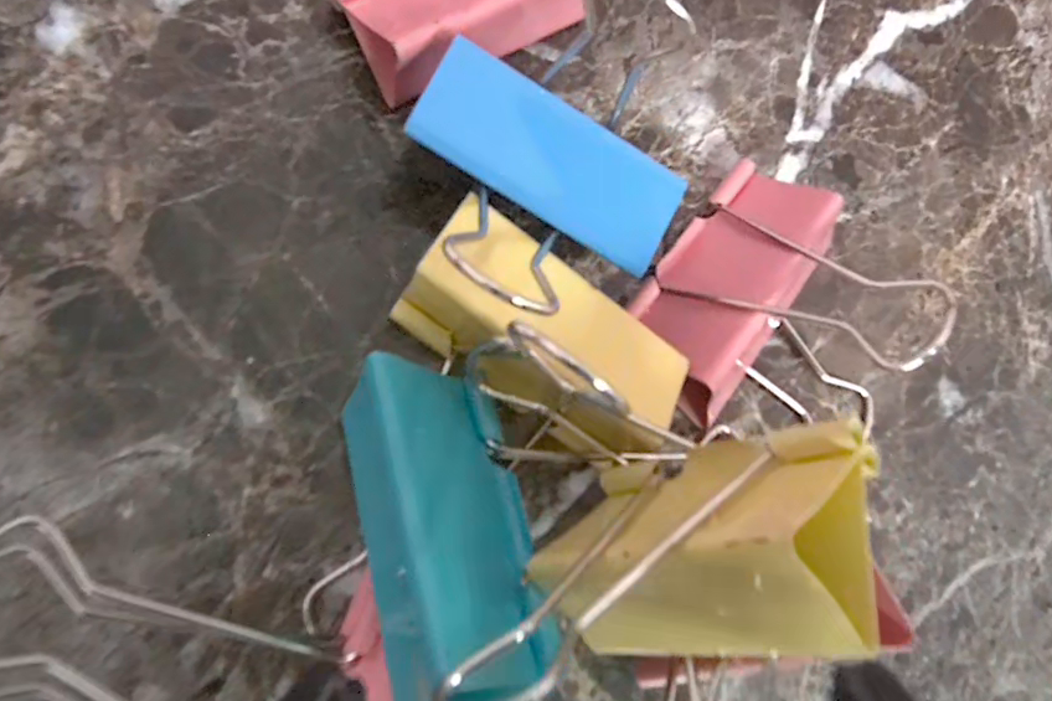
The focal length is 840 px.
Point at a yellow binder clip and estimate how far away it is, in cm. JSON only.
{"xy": [488, 264], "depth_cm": 14.6}
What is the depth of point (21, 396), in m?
0.137
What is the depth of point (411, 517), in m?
0.125
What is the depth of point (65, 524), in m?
0.135
